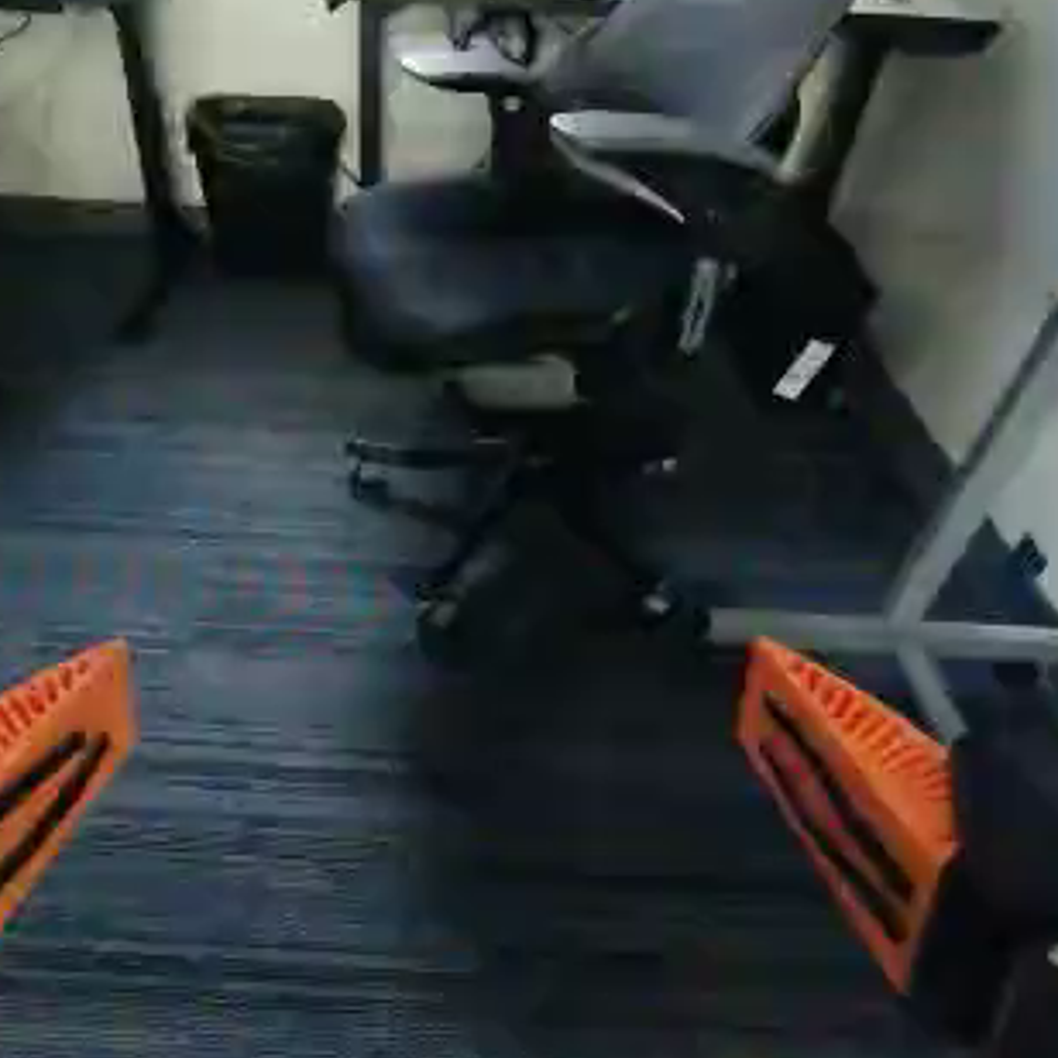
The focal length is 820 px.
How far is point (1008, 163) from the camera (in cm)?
145.6
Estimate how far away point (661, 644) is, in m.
1.30
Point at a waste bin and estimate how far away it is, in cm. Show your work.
Location: (269, 152)
Opposite edges: (267, 97), (267, 273)
Apparent span = 273 - 97 = 176 px
Physical span ~ 42.9 cm
Distance = focal length * physical span / apparent span = 820 * 42.9 / 176 = 199.9 cm
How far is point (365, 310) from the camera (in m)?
1.09
